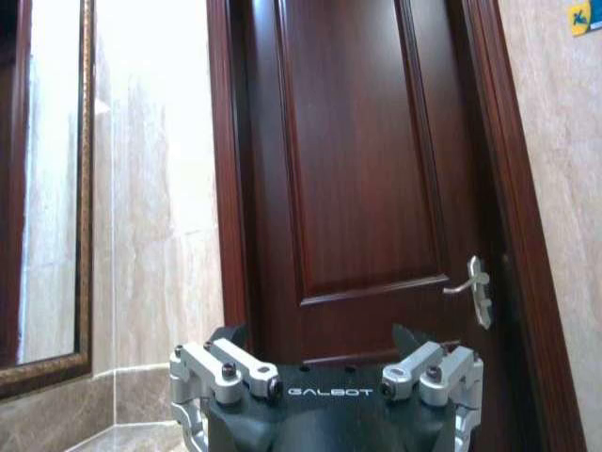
Operator: In terms of depth, which comes first from the camera: the point at (28, 172) or the point at (515, 341)? Return JSON.
Robot: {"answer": "point at (515, 341)"}
Operator: Is the camera closer to the point at (582, 367) than to the point at (243, 84)? Return JSON.
Robot: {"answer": true}
Operator: From the camera, how far is the point at (339, 73), in centimetres? Return JSON.
Robot: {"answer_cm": 102.3}
Operator: Need depth of the point at (134, 205) from the camera. I need it in centimetres. Return JSON.
Robot: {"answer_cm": 102.0}
Operator: How far are the point at (28, 172) and the point at (243, 84) from each other, in centimetres? Return JSON.
Robot: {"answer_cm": 82.8}
Operator: For this image, determine the depth of the point at (179, 160). I need it in centimetres. Return JSON.
Robot: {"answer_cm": 100.8}
